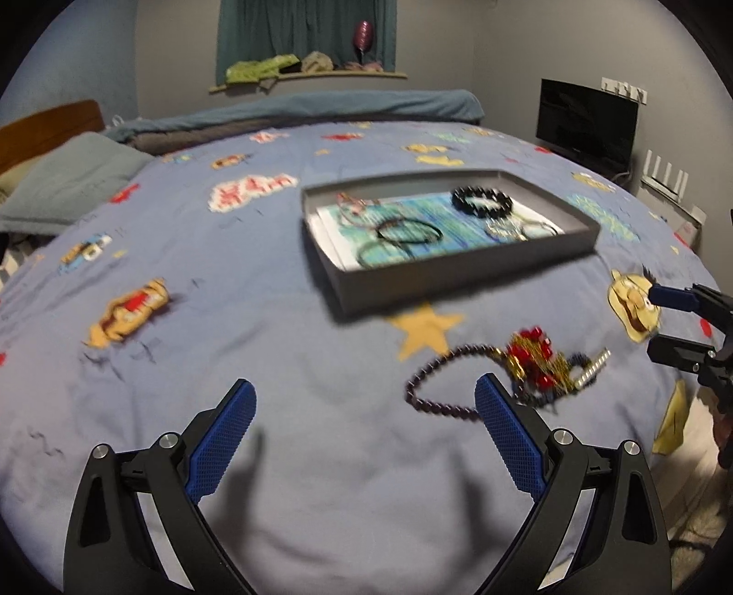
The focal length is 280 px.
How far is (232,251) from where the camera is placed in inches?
10.29

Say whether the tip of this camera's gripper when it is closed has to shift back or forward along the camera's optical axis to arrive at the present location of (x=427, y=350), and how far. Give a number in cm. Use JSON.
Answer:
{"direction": "forward", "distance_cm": 3.8}

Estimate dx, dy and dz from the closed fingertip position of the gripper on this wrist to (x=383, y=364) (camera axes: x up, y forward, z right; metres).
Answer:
(-0.001, 0.031, 0.010)

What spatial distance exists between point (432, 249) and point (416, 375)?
0.13 meters

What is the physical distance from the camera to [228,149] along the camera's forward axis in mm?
712

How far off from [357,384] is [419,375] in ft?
0.12

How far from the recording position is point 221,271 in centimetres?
23.8

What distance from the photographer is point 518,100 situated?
146.0 centimetres

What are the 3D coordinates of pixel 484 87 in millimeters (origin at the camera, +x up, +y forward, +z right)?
(1870, 1763, 1028)

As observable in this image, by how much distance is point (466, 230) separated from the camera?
27.2 cm

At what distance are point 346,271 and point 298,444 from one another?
0.10 m

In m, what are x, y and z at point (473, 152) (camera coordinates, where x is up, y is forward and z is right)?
(0.377, 0.599, 0.266)

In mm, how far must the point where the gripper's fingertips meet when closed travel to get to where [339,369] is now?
31

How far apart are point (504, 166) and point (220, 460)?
2.151 feet

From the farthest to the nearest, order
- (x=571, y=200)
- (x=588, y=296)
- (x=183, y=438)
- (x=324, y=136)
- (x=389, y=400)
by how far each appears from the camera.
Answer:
(x=324, y=136) > (x=571, y=200) > (x=588, y=296) > (x=389, y=400) > (x=183, y=438)

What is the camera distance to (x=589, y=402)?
0.455 ft

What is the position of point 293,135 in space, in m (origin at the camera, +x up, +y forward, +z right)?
(0.563, 0.810, -0.247)

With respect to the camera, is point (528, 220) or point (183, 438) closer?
point (183, 438)

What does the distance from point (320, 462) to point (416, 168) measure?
1.531ft

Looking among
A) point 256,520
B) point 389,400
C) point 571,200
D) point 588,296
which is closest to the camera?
point 256,520

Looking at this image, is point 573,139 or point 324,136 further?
point 573,139

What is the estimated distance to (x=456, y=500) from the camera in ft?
0.35

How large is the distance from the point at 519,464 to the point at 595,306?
20.0 centimetres

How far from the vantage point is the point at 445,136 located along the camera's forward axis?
2.520 feet

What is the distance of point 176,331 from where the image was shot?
166mm

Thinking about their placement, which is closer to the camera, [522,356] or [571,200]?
[522,356]

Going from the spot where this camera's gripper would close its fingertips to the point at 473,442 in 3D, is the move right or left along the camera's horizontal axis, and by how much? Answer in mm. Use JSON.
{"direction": "right", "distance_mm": 57}
